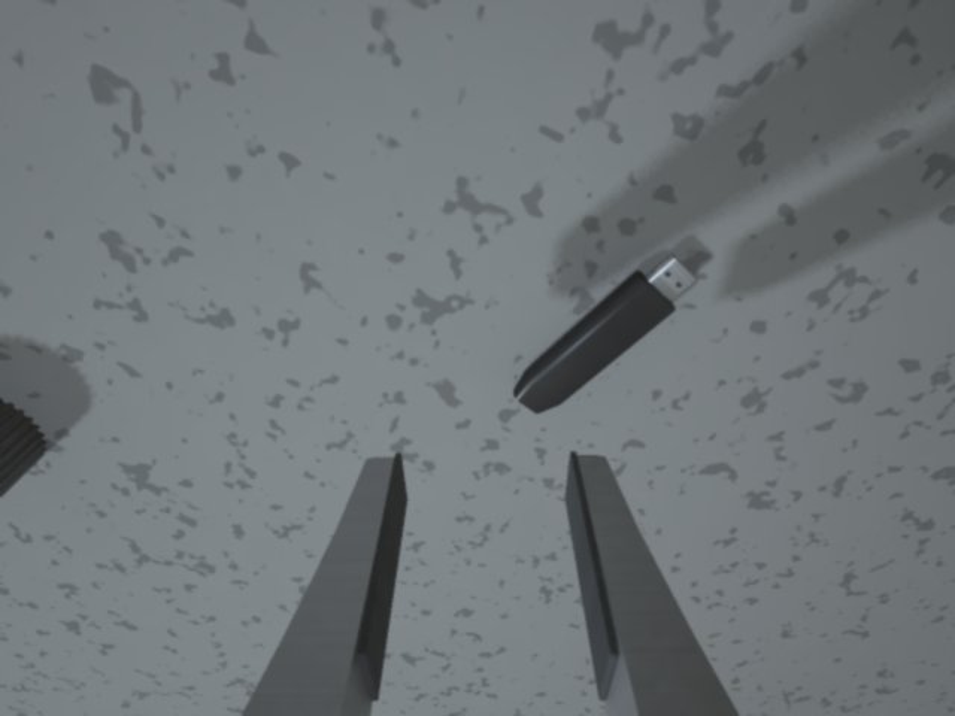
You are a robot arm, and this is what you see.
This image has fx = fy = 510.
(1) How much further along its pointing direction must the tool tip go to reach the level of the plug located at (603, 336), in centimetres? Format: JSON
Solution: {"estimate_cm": 3}
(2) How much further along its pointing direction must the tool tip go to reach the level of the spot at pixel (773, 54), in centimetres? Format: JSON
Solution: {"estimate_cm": 4}
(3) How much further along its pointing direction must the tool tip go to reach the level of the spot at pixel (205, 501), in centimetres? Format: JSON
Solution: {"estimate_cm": 3}
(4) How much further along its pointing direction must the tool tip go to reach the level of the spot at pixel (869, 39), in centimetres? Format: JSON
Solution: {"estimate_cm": 4}
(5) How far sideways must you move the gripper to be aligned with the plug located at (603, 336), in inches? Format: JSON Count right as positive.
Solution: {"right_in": 1}
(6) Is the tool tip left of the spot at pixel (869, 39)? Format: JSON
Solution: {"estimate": true}
